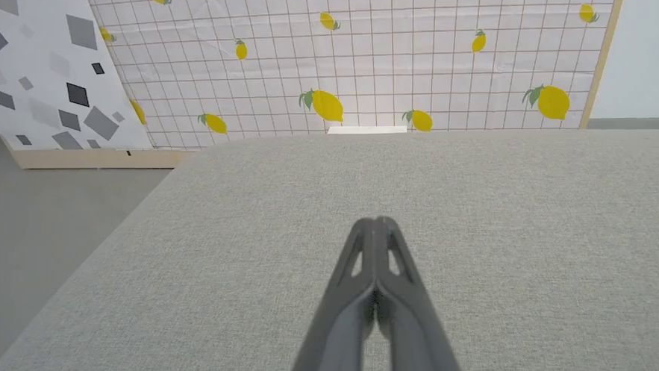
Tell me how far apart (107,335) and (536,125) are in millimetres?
1012

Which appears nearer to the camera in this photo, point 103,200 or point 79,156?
point 103,200

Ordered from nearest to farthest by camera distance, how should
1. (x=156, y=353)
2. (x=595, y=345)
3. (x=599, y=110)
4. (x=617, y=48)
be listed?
(x=595, y=345), (x=156, y=353), (x=617, y=48), (x=599, y=110)

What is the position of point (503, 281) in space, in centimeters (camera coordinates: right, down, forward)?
(12.6, 6.9, 25.0)

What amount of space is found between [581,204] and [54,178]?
155.0 cm

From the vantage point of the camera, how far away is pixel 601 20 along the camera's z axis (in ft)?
2.546

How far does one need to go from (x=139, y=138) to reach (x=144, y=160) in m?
0.085

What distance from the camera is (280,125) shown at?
1.071 metres

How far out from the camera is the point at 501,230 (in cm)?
29.1

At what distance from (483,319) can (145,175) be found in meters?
1.226

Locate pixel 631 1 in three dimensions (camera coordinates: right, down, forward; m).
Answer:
(0.769, -0.472, 0.859)

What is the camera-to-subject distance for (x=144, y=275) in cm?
32.4

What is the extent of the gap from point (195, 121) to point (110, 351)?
0.935 metres

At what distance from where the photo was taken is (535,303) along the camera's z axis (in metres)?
0.232

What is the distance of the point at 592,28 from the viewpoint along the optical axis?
2.583 feet

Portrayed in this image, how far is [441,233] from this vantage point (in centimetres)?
29.9

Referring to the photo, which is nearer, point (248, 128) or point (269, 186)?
point (269, 186)

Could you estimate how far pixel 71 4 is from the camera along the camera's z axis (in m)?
0.970

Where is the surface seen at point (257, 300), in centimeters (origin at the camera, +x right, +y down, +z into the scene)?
(-5.3, 8.7, 27.5)

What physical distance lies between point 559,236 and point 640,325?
0.086 meters

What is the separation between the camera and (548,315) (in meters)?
0.223

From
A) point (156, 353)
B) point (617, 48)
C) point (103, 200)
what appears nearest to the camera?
point (156, 353)

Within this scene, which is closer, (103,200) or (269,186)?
(269,186)
